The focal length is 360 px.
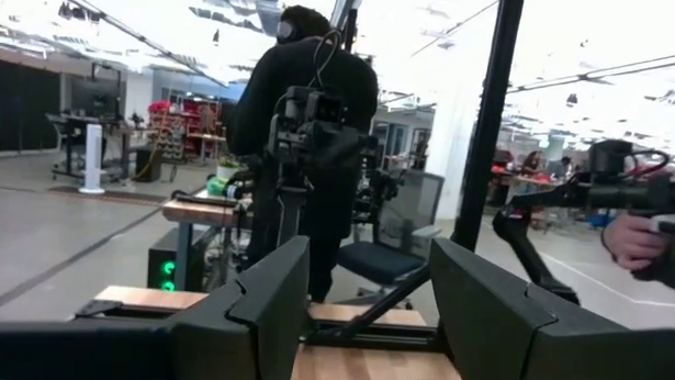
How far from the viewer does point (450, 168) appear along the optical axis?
170.43 inches

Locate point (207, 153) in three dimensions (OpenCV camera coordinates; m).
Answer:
(-1.939, -0.549, 5.367)

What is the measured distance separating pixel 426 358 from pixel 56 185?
18.193 feet

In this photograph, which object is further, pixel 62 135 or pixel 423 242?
pixel 62 135

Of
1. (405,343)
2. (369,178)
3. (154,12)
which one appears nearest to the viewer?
(405,343)

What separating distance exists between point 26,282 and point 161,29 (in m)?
3.827

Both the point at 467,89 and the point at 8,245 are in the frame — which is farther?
the point at 467,89

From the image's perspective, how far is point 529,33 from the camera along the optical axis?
13.878 feet

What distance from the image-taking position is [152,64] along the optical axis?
5043 mm

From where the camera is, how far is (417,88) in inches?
193.30

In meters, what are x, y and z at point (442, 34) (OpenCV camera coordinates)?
(1.349, -1.983, 4.519)

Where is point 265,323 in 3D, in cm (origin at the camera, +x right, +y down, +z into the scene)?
(-1.4, 2.5, 6.6)

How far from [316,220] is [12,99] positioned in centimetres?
588.3

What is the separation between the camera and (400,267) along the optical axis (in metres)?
2.136

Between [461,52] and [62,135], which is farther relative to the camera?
[62,135]

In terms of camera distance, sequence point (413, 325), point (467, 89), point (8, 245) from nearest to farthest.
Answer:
point (413, 325) < point (8, 245) < point (467, 89)

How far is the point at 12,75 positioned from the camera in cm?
472.1

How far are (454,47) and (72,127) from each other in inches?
206.86

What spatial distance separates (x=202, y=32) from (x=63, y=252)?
135.21 inches

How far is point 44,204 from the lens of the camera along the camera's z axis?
396.6cm

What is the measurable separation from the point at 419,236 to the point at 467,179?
1599 mm

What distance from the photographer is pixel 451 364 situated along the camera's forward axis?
27.84 inches

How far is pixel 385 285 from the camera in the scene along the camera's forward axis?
81.27 inches
